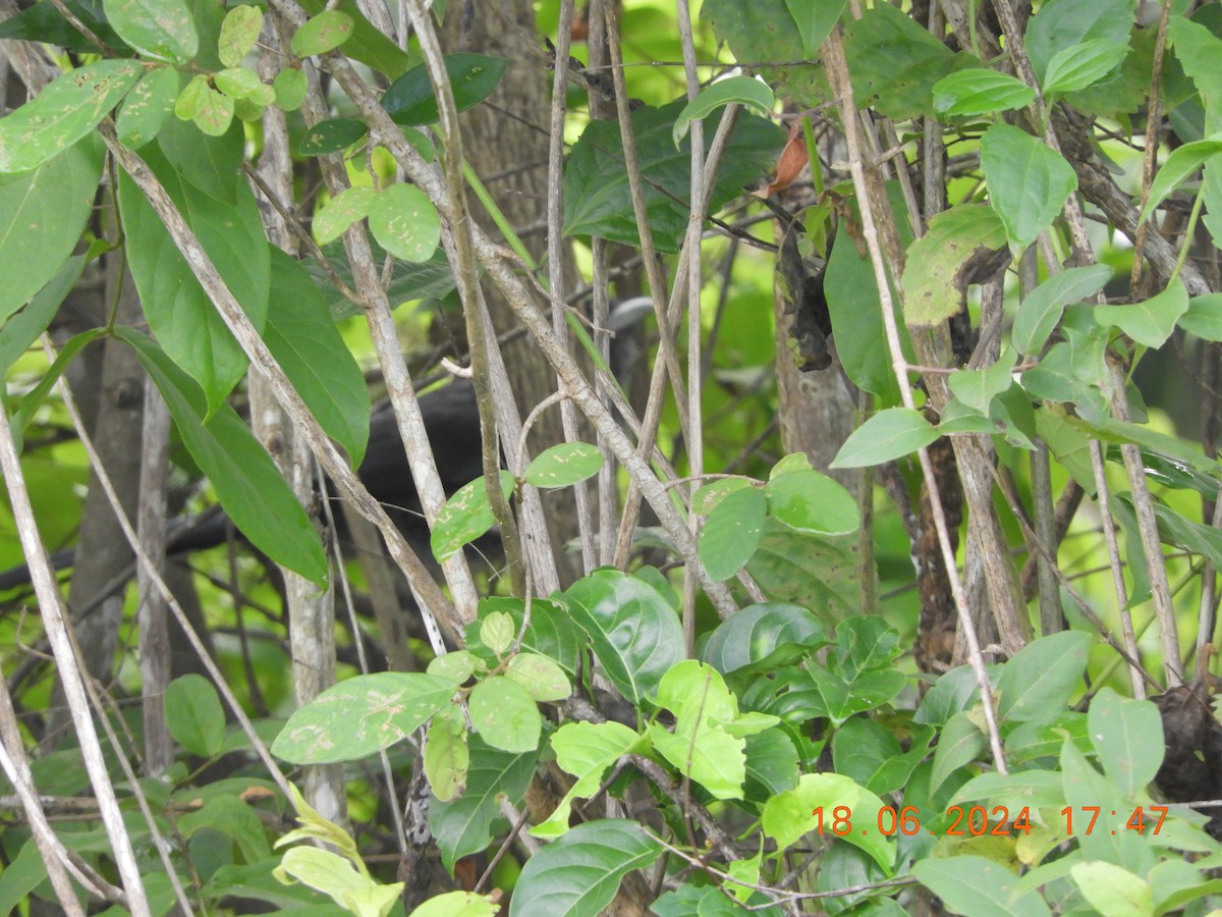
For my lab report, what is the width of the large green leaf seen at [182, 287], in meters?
Roughly 0.076 m.
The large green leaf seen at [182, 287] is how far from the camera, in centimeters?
The camera is 91.1 cm from the large green leaf seen at [182, 287].
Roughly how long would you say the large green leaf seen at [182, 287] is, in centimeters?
Roughly 14.1 cm.
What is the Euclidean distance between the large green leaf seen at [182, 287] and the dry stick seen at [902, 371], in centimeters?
Roughly 39.7 cm.
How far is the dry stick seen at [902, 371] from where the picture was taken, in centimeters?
Approximately 80.2 cm.
